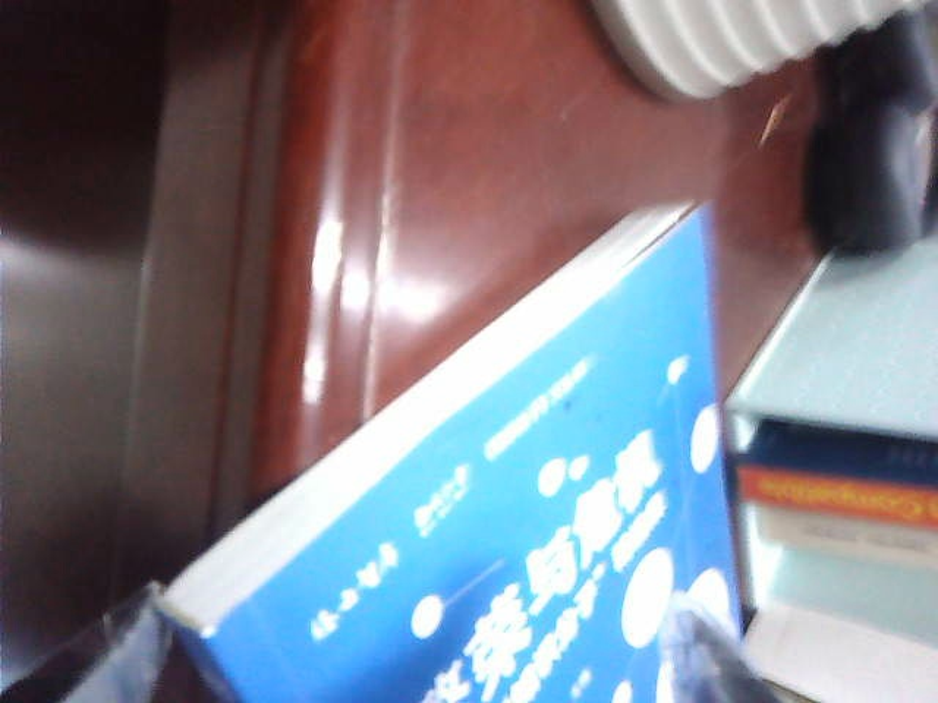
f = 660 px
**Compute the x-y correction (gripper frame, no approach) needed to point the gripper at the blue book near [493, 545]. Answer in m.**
Right by 0.011m; down by 0.023m.

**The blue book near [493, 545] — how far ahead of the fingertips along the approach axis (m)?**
~0.037m.

